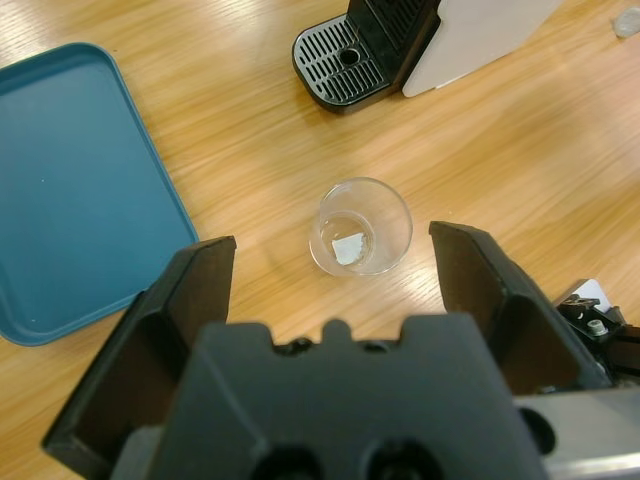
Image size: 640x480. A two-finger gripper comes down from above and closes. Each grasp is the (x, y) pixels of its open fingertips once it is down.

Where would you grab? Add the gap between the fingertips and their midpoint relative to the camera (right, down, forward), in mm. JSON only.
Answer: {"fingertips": [[341, 169], [388, 226]], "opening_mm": 72, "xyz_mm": [37, -59, 286]}

